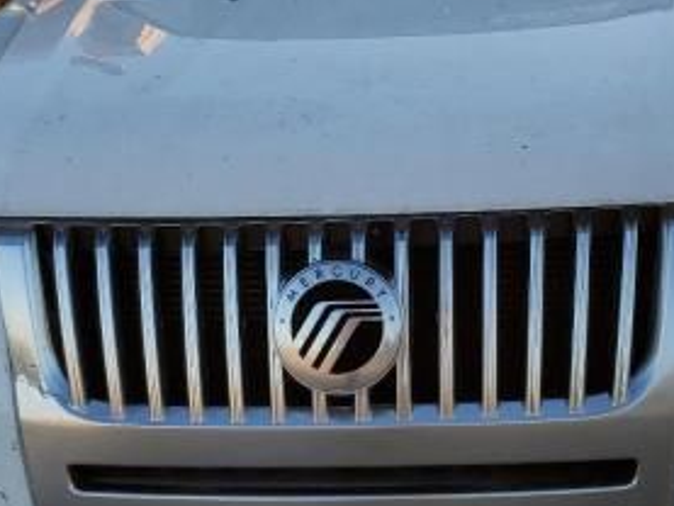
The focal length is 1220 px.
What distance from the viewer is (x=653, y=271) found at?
1.76 meters

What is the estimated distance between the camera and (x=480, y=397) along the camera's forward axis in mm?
1788

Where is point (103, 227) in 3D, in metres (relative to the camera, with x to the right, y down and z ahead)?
(-0.35, -0.04, 1.85)

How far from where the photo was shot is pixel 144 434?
182cm

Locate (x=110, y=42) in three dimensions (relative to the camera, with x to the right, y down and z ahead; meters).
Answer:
(-0.43, -0.41, 2.35)

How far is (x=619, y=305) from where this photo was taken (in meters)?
1.75

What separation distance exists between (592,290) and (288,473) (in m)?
0.52

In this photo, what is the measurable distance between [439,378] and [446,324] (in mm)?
84

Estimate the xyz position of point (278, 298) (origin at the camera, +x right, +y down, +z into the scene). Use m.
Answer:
(-0.08, 0.07, 1.77)

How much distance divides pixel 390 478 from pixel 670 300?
1.58ft

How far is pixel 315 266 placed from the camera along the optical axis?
69.5 inches

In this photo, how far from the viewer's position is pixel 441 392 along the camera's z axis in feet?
5.81

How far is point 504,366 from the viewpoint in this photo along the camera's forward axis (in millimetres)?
1806

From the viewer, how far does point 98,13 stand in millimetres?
2608

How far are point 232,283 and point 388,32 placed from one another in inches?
26.3

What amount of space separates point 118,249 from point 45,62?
56 centimetres

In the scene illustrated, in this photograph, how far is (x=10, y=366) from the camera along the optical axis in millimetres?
1885

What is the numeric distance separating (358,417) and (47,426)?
48cm
